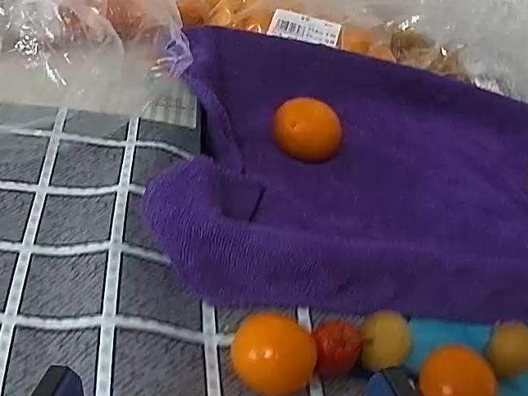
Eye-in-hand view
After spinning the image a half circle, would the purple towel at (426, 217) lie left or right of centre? Left
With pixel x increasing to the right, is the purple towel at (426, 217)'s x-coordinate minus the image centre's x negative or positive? Positive
